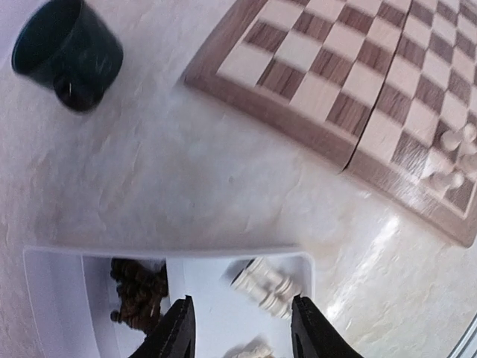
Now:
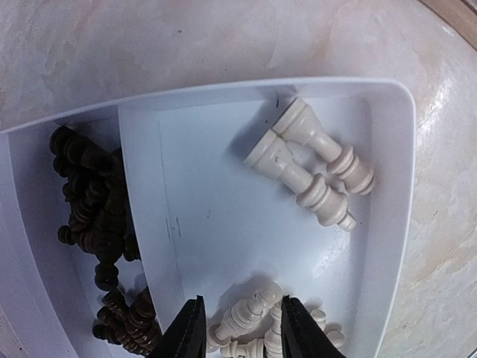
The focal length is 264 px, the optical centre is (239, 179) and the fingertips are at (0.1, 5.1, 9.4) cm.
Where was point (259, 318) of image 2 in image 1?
out of view
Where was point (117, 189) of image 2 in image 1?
[157, 294]
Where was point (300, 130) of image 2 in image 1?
[260, 270]
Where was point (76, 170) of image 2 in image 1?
[129, 280]
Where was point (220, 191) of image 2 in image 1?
[216, 298]
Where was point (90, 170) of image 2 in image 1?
[140, 282]
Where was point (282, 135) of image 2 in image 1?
[251, 272]
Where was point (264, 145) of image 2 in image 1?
[241, 278]
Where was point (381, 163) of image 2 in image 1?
[306, 284]
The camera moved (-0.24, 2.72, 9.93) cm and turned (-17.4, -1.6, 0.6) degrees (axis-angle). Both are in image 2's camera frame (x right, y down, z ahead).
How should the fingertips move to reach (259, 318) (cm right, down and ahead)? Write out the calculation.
In image 1: out of view, so can't triangulate
Depth ≈ 12.7 cm
Right of the camera ≈ 1.0 cm
Down from the camera ≈ 7.4 cm
Offset = (right, down, depth) − fingertips = (1.0, 7.4, 12.7) − (0.1, 5.1, 9.4) = (0.9, 2.3, 3.3) cm
Between the fingers? no
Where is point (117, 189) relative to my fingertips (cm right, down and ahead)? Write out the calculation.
In image 1: (157, 294)
Lens distortion: large, but it has little effect on this depth
With the camera's turn undone = (157, 294) rotated by (17.4, 1.6, -0.6) degrees = (172, 208)
Disparity in x = 172 − 117 = 55 px
Pixels from centre = 172 − 239 = -67 px
Depth = (focal length × move right − pixels from centre × move ahead) / disparity = (264 × (-0.24) − (-67) × 9.93) / 55 = (-63.36 − (-665.31)) / 55 = 601.95 / 55 = 10.9 cm
Right of the camera ≈ -5.4 cm
Down from the camera ≈ 0.4 cm
Offset = (right, down, depth) − fingertips = (-5.4, 0.4, 10.9) − (0.1, 5.1, 9.4) = (-5.5, -4.7, 1.5) cm
Between the fingers? no
